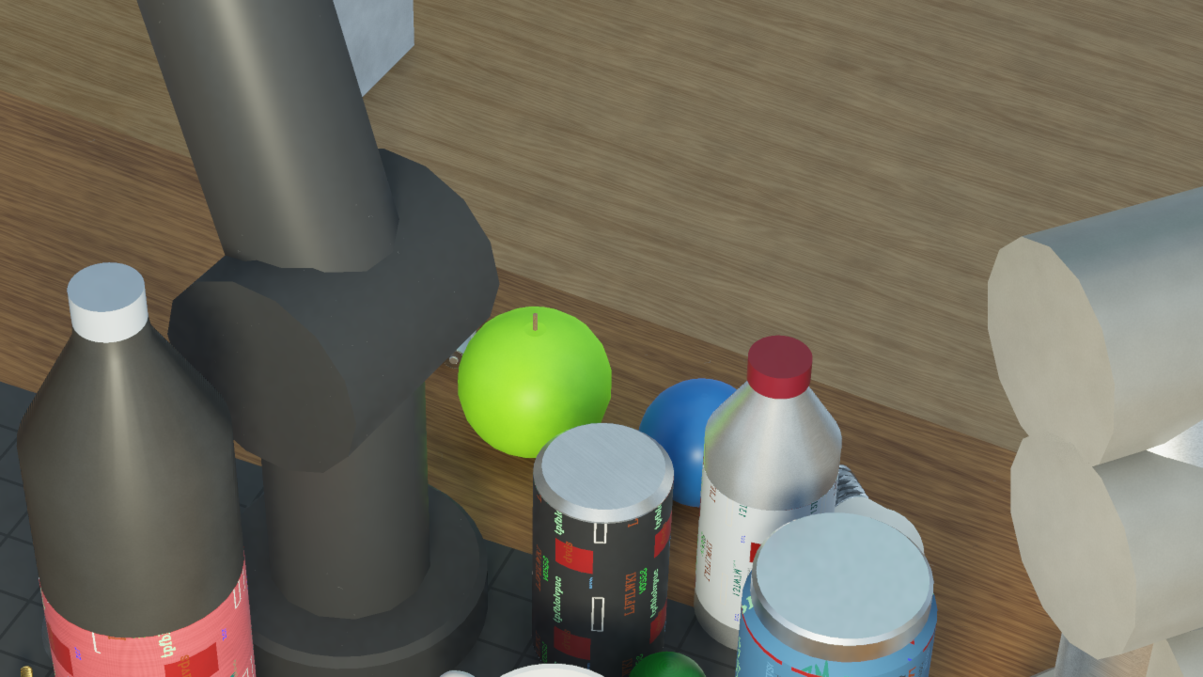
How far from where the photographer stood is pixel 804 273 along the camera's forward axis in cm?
270.7

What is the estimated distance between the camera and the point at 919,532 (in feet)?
4.629

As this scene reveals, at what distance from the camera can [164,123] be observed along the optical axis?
286.7cm

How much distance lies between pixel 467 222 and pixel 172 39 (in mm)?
173

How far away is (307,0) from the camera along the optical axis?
112.4 cm

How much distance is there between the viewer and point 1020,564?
139.5 cm

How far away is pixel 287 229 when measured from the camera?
3.811 feet

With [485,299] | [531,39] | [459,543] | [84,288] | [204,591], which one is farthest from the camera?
[531,39]

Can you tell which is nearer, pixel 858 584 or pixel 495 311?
pixel 858 584

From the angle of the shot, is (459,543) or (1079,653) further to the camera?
(459,543)

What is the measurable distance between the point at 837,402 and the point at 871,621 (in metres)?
0.309

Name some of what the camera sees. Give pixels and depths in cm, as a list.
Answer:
- jar (836, 602): 119.7 cm

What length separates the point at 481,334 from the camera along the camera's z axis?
142.1cm

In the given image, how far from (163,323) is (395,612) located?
29.0cm

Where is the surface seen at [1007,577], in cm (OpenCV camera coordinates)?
(20.8, 12.3, 138.8)

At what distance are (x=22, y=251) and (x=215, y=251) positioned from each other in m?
0.111

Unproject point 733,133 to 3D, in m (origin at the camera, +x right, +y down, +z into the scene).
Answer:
(0.140, -0.217, 2.876)

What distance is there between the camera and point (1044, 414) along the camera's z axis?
44.07 inches
